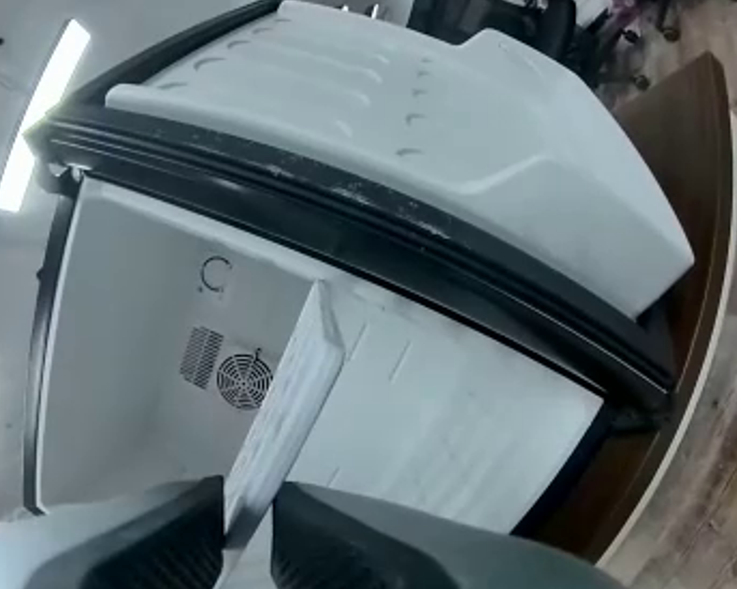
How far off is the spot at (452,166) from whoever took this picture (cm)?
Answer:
That's 22.5 centimetres.
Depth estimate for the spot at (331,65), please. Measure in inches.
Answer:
10.8 inches, roughly.
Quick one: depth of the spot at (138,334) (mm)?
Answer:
About 306 millimetres.
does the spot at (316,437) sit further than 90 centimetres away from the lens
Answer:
No.
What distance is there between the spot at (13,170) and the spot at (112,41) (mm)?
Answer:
They're about 1252 millimetres apart.
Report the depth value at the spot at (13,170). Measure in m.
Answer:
The camera is 1.015 metres from the spot at (13,170).
